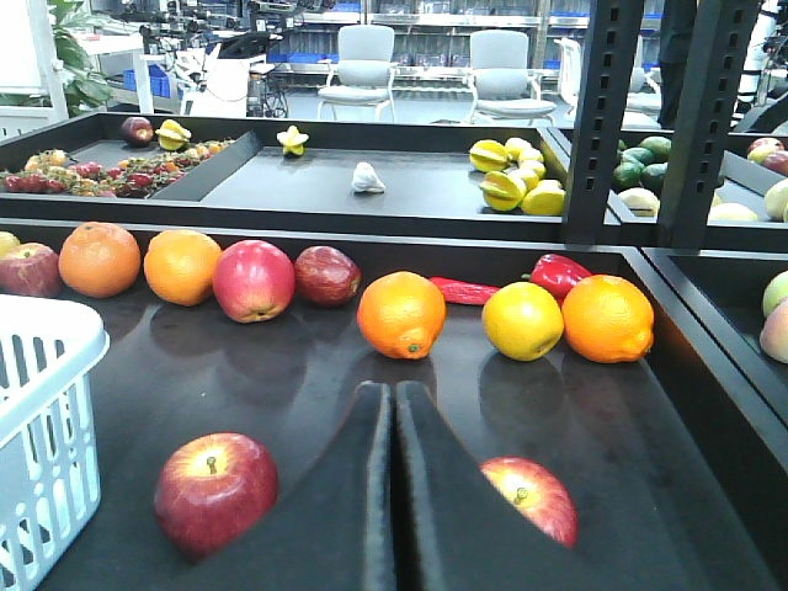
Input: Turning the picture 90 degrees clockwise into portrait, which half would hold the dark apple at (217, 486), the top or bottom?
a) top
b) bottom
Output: a) top
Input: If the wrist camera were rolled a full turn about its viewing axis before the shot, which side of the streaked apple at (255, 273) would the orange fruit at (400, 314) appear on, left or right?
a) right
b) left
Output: a) right
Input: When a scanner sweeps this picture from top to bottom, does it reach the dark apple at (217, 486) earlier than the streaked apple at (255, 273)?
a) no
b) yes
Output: a) no
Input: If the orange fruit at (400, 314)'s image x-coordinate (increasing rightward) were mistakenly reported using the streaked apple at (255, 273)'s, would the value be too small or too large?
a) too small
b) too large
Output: a) too small
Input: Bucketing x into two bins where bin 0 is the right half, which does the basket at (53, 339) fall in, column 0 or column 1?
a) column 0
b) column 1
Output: b) column 1
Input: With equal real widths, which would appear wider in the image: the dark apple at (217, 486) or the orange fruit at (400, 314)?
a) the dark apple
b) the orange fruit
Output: a) the dark apple
